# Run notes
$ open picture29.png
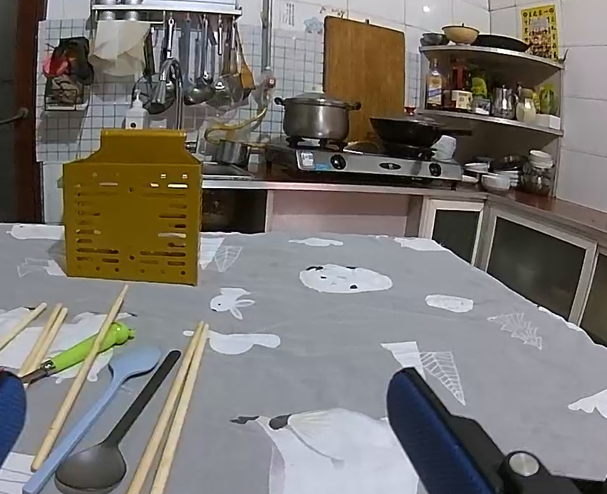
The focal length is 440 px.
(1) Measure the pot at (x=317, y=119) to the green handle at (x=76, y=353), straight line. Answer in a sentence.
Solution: I get 133.1 cm.
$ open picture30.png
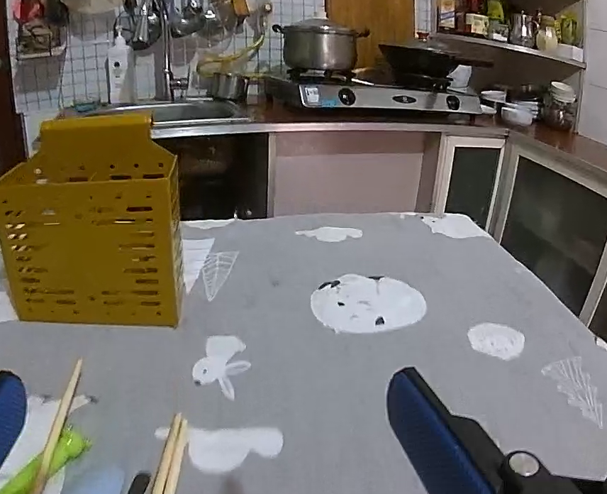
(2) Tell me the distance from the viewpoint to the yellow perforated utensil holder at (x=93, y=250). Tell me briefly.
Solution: 31.2 cm, roughly.
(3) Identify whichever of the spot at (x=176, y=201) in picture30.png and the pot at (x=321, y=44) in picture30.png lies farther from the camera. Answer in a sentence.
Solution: The pot at (x=321, y=44) in picture30.png is more distant.
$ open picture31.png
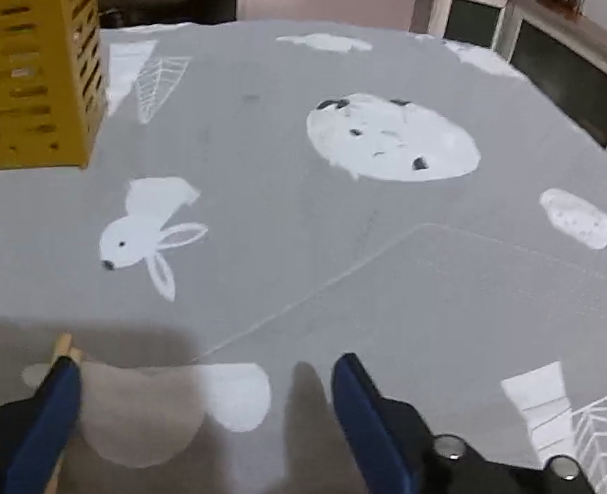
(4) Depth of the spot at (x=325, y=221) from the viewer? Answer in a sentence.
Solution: It's 19.1 cm away.
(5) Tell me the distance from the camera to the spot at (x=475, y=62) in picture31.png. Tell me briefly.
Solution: About 38.5 cm.
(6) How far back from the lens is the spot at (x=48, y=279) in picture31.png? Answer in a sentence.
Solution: The depth is 14.4 cm.
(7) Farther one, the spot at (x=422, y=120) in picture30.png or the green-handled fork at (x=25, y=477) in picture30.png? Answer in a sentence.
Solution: It's the spot at (x=422, y=120) in picture30.png.
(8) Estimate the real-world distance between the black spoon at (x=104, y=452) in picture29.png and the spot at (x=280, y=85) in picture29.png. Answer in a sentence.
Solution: It comes to 177.6 cm.
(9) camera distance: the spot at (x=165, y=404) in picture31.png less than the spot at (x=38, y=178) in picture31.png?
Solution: Yes.
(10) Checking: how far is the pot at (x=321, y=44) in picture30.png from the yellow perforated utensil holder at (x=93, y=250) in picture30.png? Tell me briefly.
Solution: Roughly 115.0 cm.
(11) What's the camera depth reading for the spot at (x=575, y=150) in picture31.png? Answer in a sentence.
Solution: It's about 30.5 cm away.
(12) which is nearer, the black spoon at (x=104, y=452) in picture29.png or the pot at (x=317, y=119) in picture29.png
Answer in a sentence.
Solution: The black spoon is in front.
